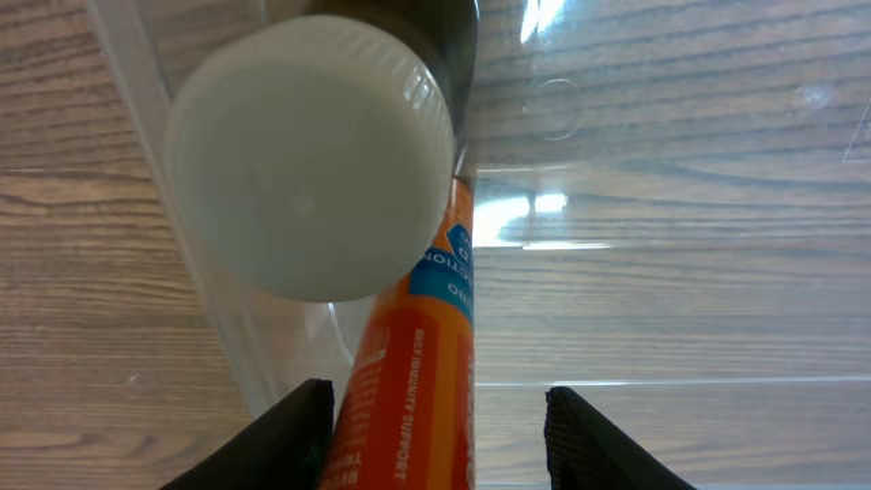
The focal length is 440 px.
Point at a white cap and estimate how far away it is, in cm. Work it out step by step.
Location: (309, 134)
Edges: (269, 29), (359, 297)
Span in pixels = sqrt((359 - 269)**2 + (297 - 29)**2) = 283 px
Physical span ~ 3.0 cm
Depth = focal length * physical span / span in pixels = 440 * 3.0 / 283 = 4.7 cm
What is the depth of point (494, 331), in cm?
20.4
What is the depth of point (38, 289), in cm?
20.1
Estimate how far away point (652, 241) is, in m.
0.177
